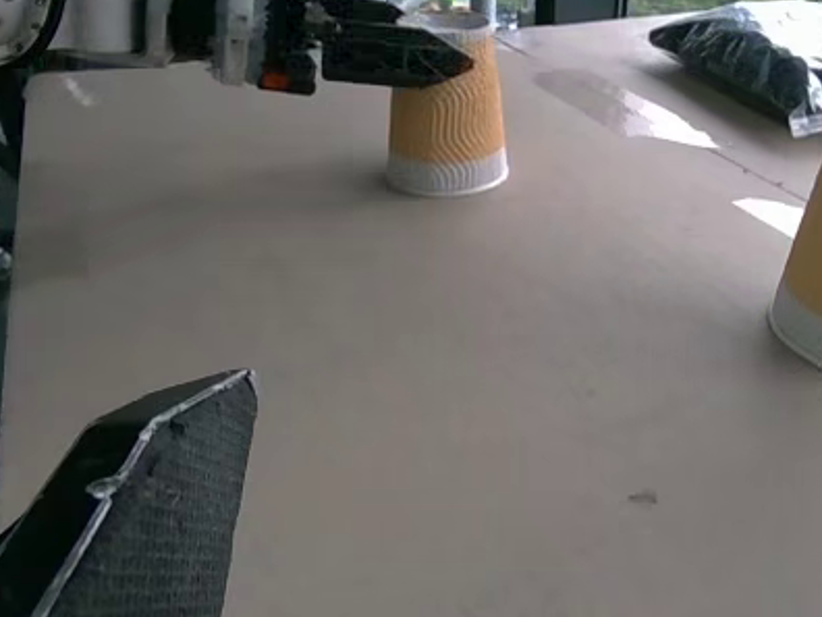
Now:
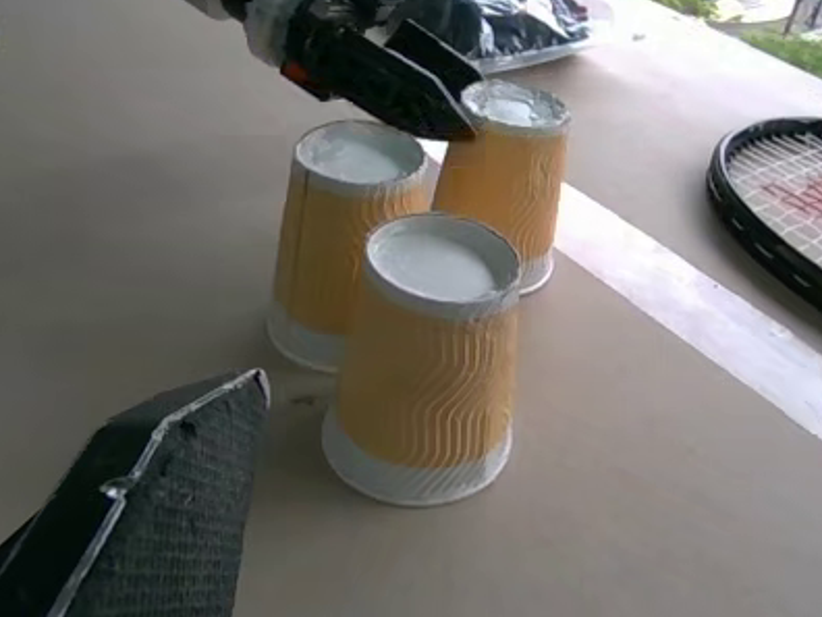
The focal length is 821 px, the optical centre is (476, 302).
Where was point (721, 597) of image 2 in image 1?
out of view
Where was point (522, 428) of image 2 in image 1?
out of view
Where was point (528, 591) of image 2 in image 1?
out of view
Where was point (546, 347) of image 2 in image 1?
out of view
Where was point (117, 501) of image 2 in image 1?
on the gripper
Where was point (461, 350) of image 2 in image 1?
out of view
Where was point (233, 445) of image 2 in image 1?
on the gripper
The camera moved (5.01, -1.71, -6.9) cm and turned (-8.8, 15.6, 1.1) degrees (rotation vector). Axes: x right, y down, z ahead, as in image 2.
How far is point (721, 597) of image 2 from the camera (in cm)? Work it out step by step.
Same point in image 1: out of view, so can't triangulate
Depth by eye: about 27.0 cm
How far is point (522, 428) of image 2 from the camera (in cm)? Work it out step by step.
Same point in image 1: out of view, so can't triangulate
Depth by eye: about 32.0 cm
